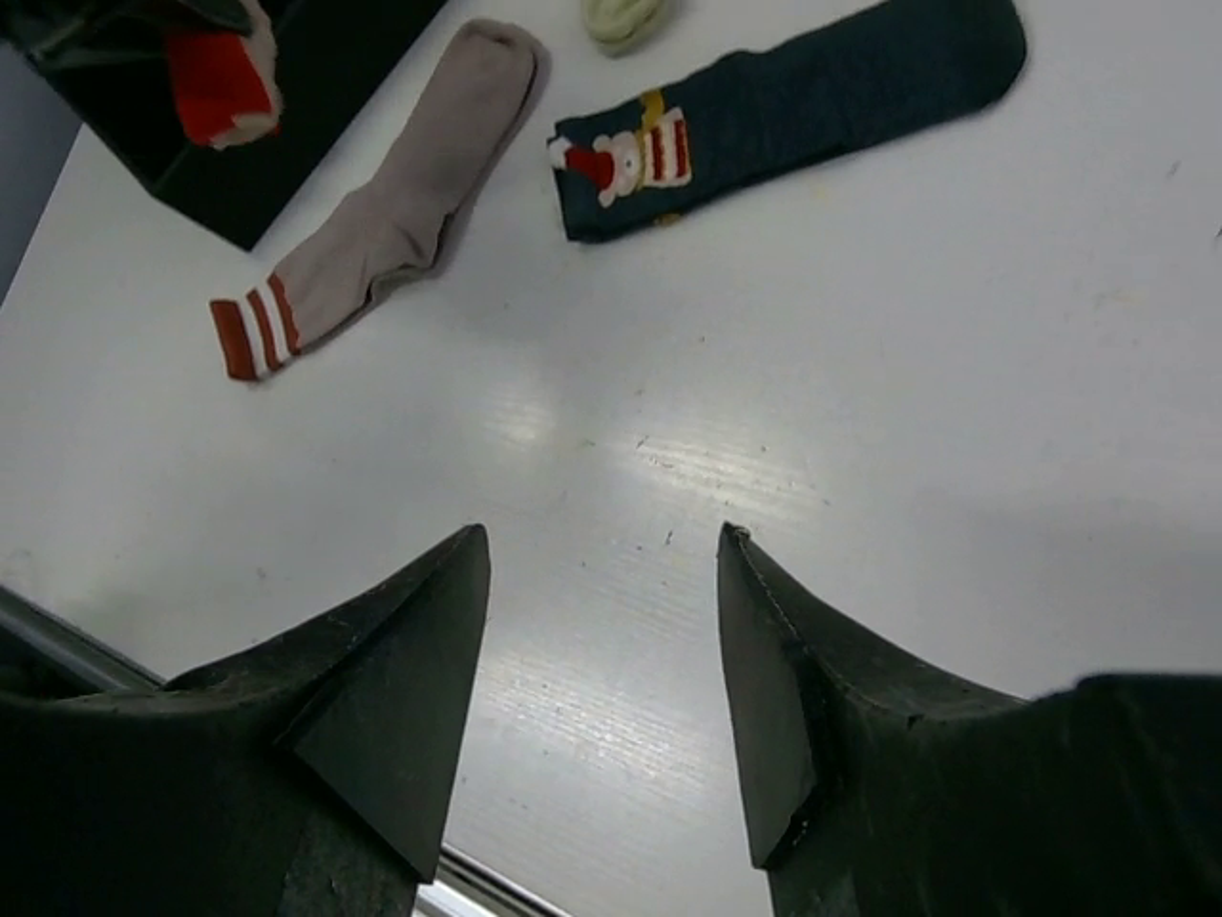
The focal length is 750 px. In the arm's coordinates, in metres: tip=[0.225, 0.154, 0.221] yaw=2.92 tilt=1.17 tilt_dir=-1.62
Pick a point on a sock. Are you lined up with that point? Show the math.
Sock: pixel (898, 67)
Where the gripper would land if it went straight down: (798, 610)
Gap right in the image ≈ 0.068 m
Gap up in the image ≈ 0.264 m
Image right, in the arm's axes = (cos(yaw), sin(yaw)) = (cos(2.92), sin(2.92)) = (-0.976, 0.220)
Image up, in the arm's axes = (-sin(yaw), cos(yaw)) = (-0.220, -0.976)
Move = gap right · image right + gap up · image up = 0.068 · (-0.976, 0.220) + 0.264 · (-0.220, -0.976) = (-0.124, -0.243) m
New position = tip + move = (0.225, 0.154) + (-0.124, -0.243) = (0.101, -0.089) m
Distance to move = √((-0.124)² + (-0.243)²) = 0.273 m
Lined up (within 0.02 m)? 0.273 ≥ 0.02, so no
